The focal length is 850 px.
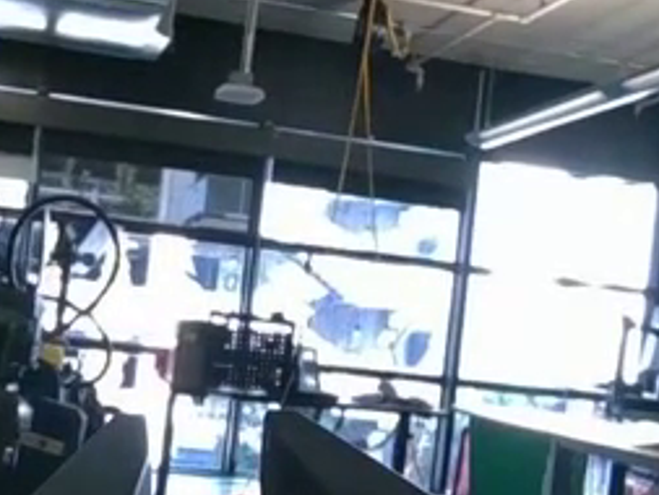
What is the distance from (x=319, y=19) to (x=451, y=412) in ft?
7.889

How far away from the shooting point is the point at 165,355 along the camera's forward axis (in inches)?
192.30

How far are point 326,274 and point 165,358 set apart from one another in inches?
42.88

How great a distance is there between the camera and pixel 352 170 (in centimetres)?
530.9

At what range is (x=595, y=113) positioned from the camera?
17.428 feet

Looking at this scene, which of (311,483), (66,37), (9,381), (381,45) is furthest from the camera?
(381,45)

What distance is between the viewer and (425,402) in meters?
5.213

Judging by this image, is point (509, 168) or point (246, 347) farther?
point (509, 168)

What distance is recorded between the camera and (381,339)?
17.138ft

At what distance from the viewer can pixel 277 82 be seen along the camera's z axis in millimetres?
5289

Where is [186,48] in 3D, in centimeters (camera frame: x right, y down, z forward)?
(-87.7, -120.9, 520.6)

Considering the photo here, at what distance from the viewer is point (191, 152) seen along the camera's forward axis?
513.4 cm

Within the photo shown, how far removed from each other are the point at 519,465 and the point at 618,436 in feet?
2.802

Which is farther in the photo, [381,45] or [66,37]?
[381,45]

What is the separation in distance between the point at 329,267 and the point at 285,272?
0.877ft

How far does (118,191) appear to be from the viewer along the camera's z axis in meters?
5.022

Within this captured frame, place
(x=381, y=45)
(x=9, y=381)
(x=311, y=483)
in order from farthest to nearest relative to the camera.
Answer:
1. (x=381, y=45)
2. (x=9, y=381)
3. (x=311, y=483)

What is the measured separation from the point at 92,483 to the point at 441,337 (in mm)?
5276

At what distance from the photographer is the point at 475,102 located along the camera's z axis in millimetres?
5490

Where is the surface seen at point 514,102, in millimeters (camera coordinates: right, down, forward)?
(1066, -855, 5537)

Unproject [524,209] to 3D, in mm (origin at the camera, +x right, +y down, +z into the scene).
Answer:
(1121, -212, 5454)

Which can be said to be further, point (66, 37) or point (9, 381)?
point (66, 37)

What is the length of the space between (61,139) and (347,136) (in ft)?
5.662
